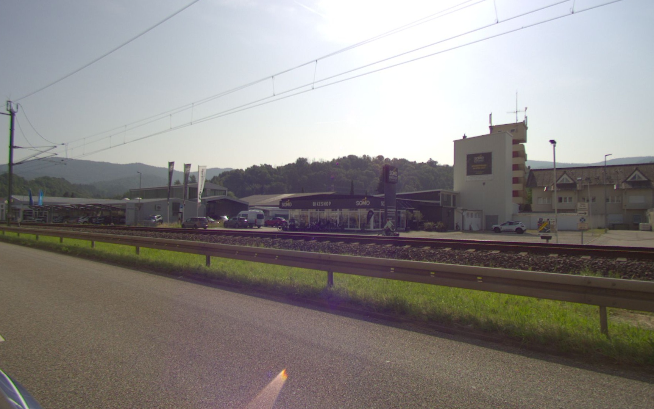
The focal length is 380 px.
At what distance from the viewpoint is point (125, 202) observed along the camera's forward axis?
7422 centimetres

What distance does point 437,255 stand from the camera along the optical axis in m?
9.86

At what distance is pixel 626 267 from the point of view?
24.1ft

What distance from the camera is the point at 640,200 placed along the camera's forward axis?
65230mm

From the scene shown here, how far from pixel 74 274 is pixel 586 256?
12.2m

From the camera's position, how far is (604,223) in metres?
62.0

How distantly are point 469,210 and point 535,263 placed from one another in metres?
48.9

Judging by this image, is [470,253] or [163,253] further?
[163,253]

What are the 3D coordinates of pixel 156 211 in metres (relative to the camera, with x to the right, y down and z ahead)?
(-30.21, 1.22, 66.44)

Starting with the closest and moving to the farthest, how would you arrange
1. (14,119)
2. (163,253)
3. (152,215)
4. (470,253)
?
(470,253), (163,253), (14,119), (152,215)

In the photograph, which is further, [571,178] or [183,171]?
[571,178]

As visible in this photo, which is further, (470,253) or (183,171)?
(183,171)

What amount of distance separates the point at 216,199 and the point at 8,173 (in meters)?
43.0

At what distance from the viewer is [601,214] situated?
2452 inches

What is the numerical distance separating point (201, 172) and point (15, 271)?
4731 cm

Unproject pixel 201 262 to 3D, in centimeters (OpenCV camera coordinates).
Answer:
(-337, 151, 1007)

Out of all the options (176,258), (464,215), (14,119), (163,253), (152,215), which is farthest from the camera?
(152,215)

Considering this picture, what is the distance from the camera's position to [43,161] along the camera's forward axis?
36779 mm

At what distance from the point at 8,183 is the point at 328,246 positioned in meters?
38.0

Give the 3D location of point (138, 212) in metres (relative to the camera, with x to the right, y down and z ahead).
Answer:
(-32.89, 1.43, 65.10)

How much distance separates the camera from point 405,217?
45.2 meters

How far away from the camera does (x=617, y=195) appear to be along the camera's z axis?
68097 mm

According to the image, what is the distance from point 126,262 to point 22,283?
2.83m
